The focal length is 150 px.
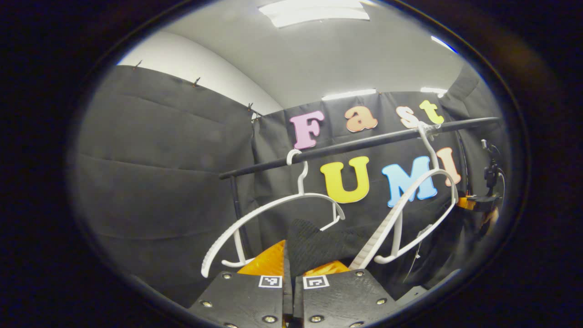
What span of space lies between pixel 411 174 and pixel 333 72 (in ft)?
7.666

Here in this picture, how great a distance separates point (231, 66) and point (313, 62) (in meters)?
1.323

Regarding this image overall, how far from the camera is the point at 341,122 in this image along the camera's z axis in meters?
1.048

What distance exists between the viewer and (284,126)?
3.986 ft

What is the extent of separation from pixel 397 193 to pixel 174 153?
4.359 ft

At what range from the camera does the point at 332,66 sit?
186.0 centimetres

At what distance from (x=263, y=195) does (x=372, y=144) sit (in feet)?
3.017

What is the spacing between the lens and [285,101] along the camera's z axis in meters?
2.896

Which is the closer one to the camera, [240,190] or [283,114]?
[240,190]

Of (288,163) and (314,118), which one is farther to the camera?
(314,118)

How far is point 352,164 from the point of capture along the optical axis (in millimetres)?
890

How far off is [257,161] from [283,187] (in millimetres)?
350

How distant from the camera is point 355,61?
1.633 m

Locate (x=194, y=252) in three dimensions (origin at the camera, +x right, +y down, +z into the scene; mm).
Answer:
(-522, 529, 513)

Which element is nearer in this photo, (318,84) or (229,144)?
(229,144)

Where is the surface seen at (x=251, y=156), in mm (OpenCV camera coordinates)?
(-337, -82, 1171)

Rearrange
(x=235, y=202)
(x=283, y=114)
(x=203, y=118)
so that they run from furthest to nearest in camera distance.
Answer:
(x=283, y=114), (x=203, y=118), (x=235, y=202)

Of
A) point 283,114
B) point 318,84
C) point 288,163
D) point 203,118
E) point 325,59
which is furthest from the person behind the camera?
point 318,84

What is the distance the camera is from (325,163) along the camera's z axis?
0.961m

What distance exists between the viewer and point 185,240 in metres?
0.505

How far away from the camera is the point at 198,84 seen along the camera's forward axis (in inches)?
34.11

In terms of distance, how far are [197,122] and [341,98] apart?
1182 millimetres

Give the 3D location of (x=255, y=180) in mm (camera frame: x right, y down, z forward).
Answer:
(-274, 129, 1078)
